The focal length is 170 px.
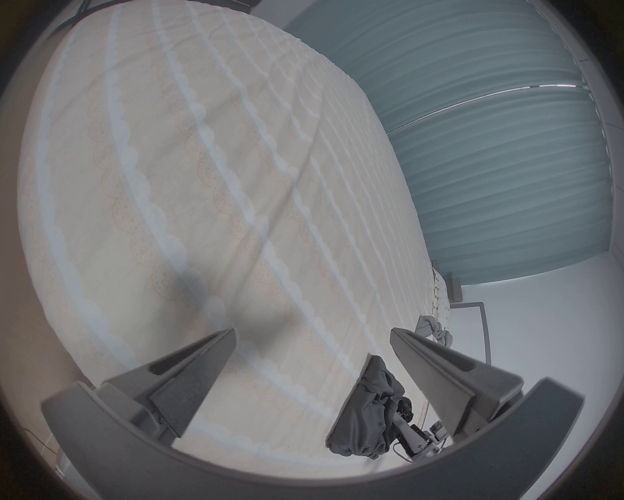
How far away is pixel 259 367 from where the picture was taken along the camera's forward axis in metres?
0.133

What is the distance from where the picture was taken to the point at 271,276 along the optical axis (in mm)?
162

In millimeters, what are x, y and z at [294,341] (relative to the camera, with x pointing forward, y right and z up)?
(167, -18, -99)

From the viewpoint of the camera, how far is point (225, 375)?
11.0 cm

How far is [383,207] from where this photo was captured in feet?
1.525

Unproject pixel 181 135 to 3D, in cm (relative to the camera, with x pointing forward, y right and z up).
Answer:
(10.8, -11.6, 10.2)

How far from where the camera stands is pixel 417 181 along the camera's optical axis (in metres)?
1.262

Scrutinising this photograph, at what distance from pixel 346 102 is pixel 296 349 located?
71.0 centimetres

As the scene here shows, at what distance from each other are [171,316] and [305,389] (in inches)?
6.45

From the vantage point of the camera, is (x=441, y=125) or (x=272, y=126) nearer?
(x=272, y=126)

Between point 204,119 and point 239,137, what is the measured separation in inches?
1.64

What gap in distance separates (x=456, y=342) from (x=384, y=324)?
1.307 meters

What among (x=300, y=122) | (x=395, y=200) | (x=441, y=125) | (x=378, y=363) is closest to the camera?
(x=300, y=122)

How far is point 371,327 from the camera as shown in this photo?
0.293 metres

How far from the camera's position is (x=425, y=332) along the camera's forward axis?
545 millimetres

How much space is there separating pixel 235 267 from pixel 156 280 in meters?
0.063

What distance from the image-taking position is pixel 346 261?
0.866 ft

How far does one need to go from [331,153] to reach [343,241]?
168mm

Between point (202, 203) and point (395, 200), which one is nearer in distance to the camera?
point (202, 203)

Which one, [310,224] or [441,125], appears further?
[441,125]

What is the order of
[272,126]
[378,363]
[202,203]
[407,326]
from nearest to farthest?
[202,203], [272,126], [378,363], [407,326]

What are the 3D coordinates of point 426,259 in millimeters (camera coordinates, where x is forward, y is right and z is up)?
(1080, 838, -68)

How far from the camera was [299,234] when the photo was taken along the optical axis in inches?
7.79
